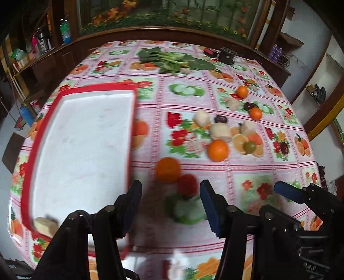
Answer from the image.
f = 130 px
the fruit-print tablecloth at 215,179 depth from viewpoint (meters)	0.19
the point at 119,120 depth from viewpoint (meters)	0.22
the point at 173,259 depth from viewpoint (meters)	0.13
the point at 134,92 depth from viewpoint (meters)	0.22
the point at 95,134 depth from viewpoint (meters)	0.20
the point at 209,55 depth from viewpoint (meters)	0.42
